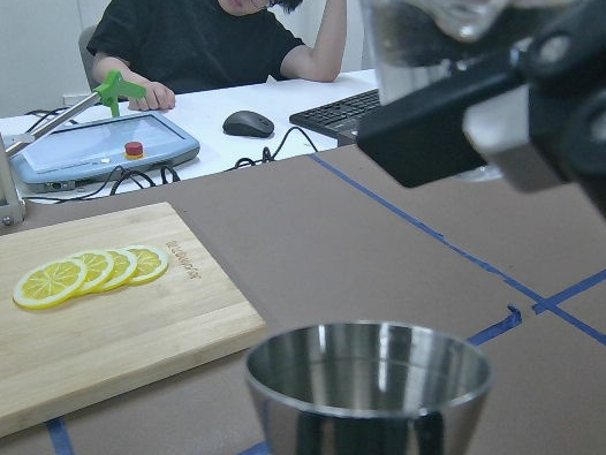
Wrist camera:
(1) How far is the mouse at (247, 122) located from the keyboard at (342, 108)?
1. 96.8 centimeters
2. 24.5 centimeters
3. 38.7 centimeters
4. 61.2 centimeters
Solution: 2
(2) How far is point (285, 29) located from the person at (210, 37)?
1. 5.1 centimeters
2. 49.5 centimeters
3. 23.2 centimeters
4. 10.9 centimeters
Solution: 3
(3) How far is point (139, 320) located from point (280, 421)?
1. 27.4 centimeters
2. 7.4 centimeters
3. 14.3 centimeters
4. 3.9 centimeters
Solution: 1
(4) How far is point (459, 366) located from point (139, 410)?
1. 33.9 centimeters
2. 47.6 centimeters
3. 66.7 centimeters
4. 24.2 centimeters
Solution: 4
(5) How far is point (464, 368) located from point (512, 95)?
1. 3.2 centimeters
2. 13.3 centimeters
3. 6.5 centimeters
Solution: 2
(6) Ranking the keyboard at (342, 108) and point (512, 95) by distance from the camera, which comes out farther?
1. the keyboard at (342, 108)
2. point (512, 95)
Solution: 1
